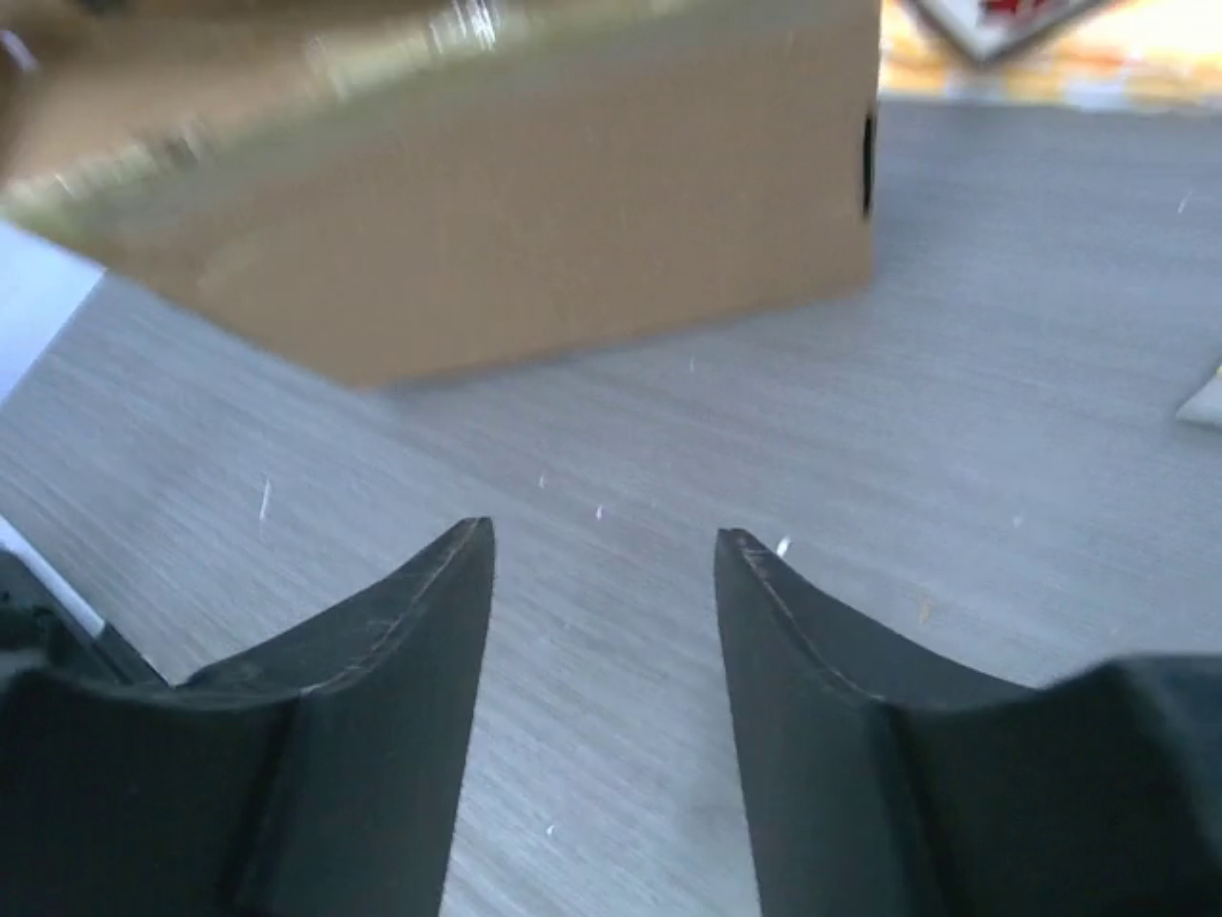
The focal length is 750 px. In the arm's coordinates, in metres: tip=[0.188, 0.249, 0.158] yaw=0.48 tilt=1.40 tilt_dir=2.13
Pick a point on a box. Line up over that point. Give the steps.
Box: pixel (392, 191)
Going straight down, the gripper lands at: (767, 692)
Gap right in the picture ≈ -0.073 m
Gap up in the picture ≈ 0.130 m
Picture right, in the arm's axes = (cos(yaw), sin(yaw)) = (cos(0.48), sin(0.48)) = (0.887, 0.462)
Picture up, in the arm's axes = (-sin(yaw), cos(yaw)) = (-0.462, 0.887)
Move = gap right · picture right + gap up · picture up = -0.073 · (0.887, 0.462) + 0.130 · (-0.462, 0.887) = (-0.125, 0.082) m
Goal = tip + move = (0.188, 0.249) + (-0.125, 0.082) = (0.063, 0.331) m
Length of the move = √((-0.125)² + 0.082²) = 0.149 m
Lined up already (within 0.02 m)? 0.149 ≥ 0.02, so no
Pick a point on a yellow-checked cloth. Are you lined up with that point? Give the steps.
Yellow-checked cloth: pixel (1135, 52)
Going straight down, the gripper lands at: (767, 692)
Gap right in the picture ≈ 0.177 m
Gap up in the picture ≈ 0.235 m
Picture right, in the arm's axes = (cos(yaw), sin(yaw)) = (cos(0.48), sin(0.48)) = (0.887, 0.462)
Picture up, in the arm's axes = (-sin(yaw), cos(yaw)) = (-0.462, 0.887)
Move = gap right · picture right + gap up · picture up = 0.177 · (0.887, 0.462) + 0.235 · (-0.462, 0.887) = (0.048, 0.290) m
Goal = tip + move = (0.188, 0.249) + (0.048, 0.290) = (0.236, 0.539) m
Length of the move = √(0.048² + 0.290²) = 0.294 m
Lined up (within 0.02 m)? 0.294 ≥ 0.02, so no
